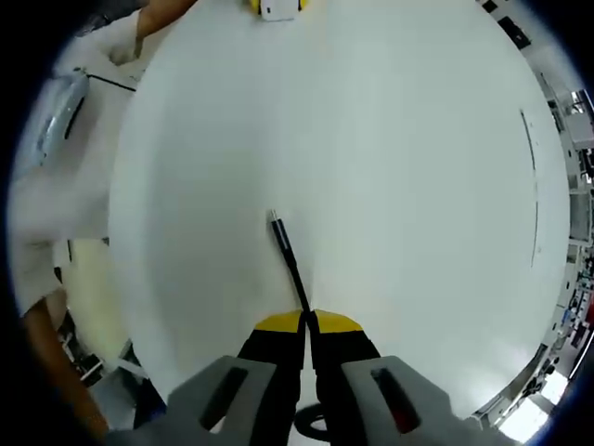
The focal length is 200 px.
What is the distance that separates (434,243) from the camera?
0.133m

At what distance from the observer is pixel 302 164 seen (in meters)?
0.123

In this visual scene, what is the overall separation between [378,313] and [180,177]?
0.179 metres

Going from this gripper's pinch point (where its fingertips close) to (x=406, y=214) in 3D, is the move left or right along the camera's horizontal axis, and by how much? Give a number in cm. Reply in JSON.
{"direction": "right", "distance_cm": 5.9}

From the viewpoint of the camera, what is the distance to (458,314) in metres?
0.141

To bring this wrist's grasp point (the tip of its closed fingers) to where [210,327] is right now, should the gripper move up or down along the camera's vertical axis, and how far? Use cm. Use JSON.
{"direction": "down", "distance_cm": 2.4}

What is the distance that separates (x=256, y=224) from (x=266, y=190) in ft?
0.075

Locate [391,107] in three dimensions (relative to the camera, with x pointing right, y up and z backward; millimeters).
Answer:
(65, 94, -125)

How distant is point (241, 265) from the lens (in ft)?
0.405

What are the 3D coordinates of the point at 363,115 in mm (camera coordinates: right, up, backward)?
(40, 81, -124)

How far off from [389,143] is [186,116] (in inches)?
6.21

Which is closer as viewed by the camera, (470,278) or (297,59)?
(297,59)

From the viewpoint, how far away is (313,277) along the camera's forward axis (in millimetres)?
127

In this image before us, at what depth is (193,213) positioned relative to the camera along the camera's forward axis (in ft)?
0.391

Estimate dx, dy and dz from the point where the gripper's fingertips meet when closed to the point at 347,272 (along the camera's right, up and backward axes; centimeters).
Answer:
(1.5, 2.4, -0.1)

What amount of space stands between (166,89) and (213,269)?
0.551 ft

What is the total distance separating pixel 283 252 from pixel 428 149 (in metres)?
0.137

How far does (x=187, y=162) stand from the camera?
11.7cm

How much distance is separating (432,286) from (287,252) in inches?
4.81

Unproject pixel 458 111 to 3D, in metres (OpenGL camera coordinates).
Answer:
(0.154, 0.118, -0.129)

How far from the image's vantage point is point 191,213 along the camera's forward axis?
11.9 cm

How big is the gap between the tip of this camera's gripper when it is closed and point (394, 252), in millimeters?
63

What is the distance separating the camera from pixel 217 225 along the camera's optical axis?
12.1 centimetres
